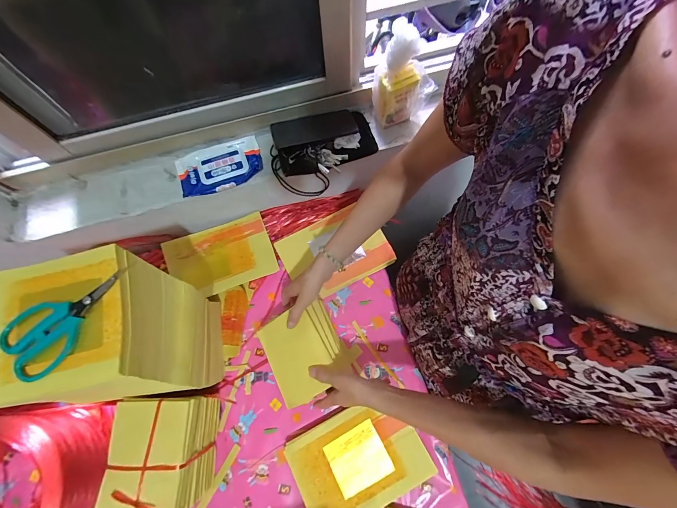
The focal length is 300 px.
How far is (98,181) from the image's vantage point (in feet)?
2.089

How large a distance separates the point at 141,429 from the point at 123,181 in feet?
1.557

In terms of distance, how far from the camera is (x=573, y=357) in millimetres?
216

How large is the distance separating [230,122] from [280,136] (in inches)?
4.25

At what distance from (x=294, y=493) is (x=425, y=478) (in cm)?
23.9

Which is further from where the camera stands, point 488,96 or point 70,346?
point 70,346

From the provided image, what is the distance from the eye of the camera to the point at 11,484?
0.571m

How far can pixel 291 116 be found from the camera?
61.2 cm

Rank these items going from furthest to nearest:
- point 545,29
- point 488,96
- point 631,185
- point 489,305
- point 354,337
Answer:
1. point 354,337
2. point 489,305
3. point 488,96
4. point 545,29
5. point 631,185

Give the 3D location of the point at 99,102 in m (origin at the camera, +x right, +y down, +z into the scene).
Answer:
(-0.776, -0.493, 0.984)

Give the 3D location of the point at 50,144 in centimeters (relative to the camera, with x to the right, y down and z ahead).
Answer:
(-52.3, -19.9, 54.9)

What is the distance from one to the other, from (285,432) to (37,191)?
2.306 feet

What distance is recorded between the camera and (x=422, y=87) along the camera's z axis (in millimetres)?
584

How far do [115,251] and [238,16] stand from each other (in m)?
0.791

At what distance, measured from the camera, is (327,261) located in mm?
511

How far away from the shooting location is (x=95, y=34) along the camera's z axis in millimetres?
765

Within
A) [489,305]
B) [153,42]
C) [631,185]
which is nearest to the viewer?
[631,185]

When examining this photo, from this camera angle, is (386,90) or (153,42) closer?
(386,90)

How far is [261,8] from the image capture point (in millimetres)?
807

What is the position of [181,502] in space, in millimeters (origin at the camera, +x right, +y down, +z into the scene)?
(-239, 376, 459)

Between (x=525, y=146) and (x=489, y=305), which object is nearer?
(x=525, y=146)

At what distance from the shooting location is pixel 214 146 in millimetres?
625

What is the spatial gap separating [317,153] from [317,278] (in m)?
0.249
